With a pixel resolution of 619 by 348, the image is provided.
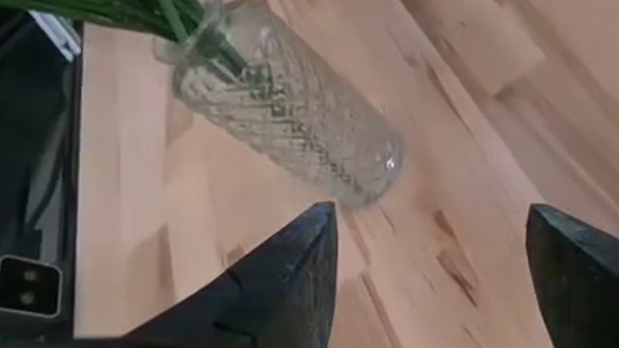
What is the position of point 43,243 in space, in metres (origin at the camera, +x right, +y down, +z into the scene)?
(-0.209, 0.053, 0.459)

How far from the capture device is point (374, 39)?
33.9 cm

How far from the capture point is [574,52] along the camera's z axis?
9.60 inches

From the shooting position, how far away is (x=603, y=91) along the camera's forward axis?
0.227 metres

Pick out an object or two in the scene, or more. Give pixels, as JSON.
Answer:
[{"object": "cut-glass vase", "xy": [290, 108]}]

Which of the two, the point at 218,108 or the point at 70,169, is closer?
the point at 218,108

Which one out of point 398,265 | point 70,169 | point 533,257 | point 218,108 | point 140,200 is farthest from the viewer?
point 70,169

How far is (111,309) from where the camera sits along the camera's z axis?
38.8cm

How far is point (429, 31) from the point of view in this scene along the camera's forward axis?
310mm

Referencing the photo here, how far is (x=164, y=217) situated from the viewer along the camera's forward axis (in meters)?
0.396

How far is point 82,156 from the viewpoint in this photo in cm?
51.3

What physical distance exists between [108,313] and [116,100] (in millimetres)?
217

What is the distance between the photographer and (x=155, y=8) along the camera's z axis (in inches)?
7.48

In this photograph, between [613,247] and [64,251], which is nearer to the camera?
[613,247]

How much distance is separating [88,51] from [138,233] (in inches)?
11.76

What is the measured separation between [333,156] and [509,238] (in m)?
0.091

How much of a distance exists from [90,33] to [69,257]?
30.1 cm

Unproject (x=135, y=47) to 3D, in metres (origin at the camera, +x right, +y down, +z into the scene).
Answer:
(-0.171, -0.127, 0.547)
